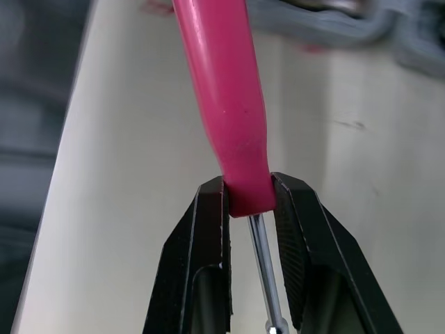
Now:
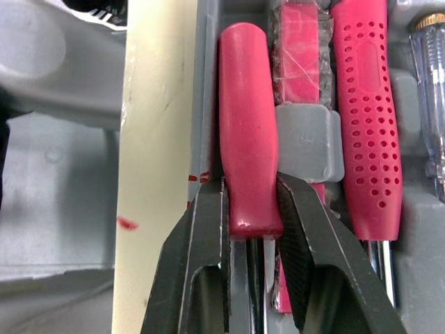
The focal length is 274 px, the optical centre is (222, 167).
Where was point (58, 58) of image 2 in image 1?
out of view
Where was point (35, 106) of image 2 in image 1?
out of view
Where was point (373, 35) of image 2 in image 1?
out of view
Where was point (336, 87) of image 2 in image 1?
out of view
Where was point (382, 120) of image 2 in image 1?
out of view
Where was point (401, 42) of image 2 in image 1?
out of view
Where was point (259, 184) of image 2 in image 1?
moved
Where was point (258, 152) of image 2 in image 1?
moved
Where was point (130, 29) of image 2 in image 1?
out of view
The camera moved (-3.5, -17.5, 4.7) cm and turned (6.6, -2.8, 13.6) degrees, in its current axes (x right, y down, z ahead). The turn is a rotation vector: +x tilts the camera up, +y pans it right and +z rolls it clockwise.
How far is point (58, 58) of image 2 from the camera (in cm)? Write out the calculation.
Same point in image 1: out of view, so can't triangulate
Depth by eye ≈ 21.5 cm
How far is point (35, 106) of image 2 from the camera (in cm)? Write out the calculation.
Same point in image 1: out of view, so can't triangulate
Depth by eye ≈ 22.2 cm
